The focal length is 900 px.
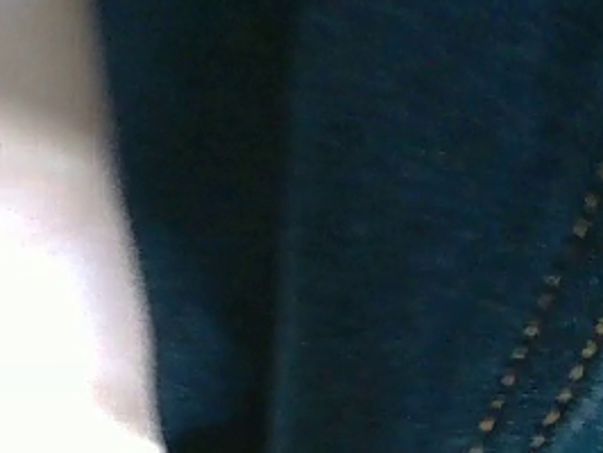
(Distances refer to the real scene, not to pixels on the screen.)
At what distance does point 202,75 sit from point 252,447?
0.057 m

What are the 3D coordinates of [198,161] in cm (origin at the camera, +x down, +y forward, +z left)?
(-0.9, 12.1, 1.4)

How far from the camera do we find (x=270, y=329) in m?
0.129

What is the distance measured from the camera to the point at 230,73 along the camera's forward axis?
11.7 cm

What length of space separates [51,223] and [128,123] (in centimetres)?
1.7

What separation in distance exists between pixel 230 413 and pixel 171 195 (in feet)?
0.117

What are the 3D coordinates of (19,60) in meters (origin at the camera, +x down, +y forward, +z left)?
(-0.021, 0.109, 0.035)

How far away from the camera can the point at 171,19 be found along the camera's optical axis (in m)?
0.113

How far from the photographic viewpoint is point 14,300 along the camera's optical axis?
120mm

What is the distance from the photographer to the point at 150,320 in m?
0.129

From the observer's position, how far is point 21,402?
126mm

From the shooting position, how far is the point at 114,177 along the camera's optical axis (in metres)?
0.120

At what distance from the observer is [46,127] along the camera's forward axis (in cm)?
11.4
